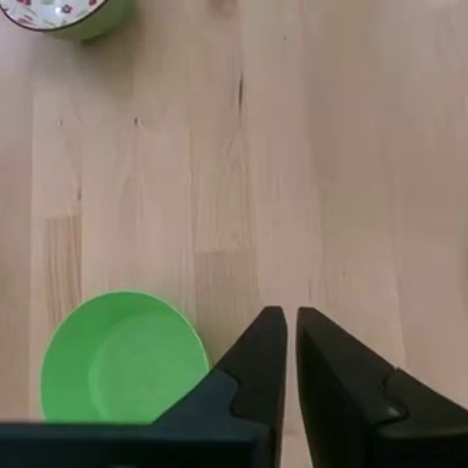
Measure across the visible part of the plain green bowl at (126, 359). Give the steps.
Real span: about 11.0 cm
Edges: (45, 357), (206, 357)
Apparent span = 206 - 45 = 161 px
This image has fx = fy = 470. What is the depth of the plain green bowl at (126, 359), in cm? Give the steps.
Distance from the camera = focal length * real span / apparent span = 470 * 11.0 / 161 = 32.1 cm
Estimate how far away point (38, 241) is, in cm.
38.4
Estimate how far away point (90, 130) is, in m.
0.390
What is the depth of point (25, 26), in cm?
36.2
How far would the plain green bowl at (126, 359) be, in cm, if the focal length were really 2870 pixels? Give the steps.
Distance from the camera = focal length * real span / apparent span = 2870 * 11.0 / 161 = 196.1 cm
